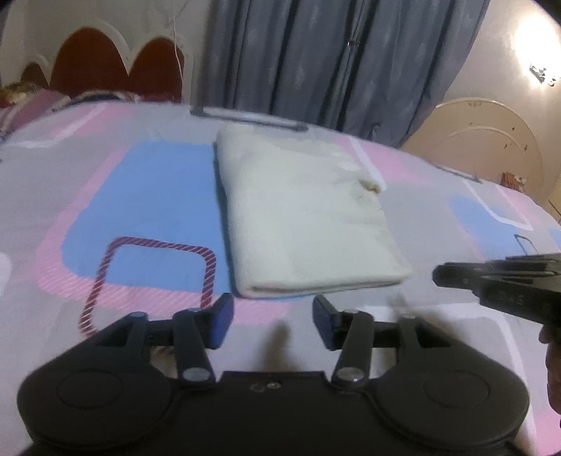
Please compare the surface at x=211, y=300 and the folded cream garment located at x=305, y=225 and say which is nearer to the camera. -> The surface at x=211, y=300
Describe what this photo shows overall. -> A cream piece of cloth lies folded on a wide surface patterned with pink, blue and pale grey shapes. Black gripper parts show along the bottom, and another black device is held by a hand at the right edge. Reddish-brown arched shapes are visible at the back left.
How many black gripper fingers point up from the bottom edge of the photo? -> Two
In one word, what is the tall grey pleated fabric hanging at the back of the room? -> Curtain
